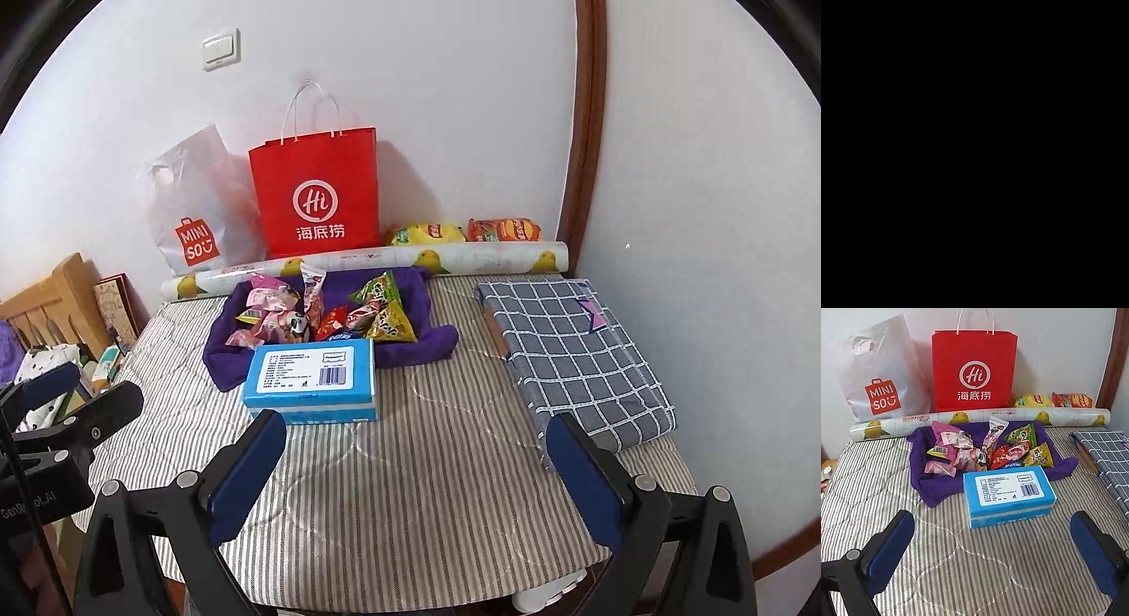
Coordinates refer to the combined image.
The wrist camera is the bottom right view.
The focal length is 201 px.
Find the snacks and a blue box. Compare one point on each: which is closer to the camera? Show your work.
Snacks: pixel (989, 449), depth ≈ 44.3 cm
Blue box: pixel (1009, 495), depth ≈ 33.7 cm
Compare the depths: 33.7 < 44.3
Answer: blue box
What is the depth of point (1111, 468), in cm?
44.7
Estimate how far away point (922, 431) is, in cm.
49.7
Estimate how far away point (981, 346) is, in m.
0.463
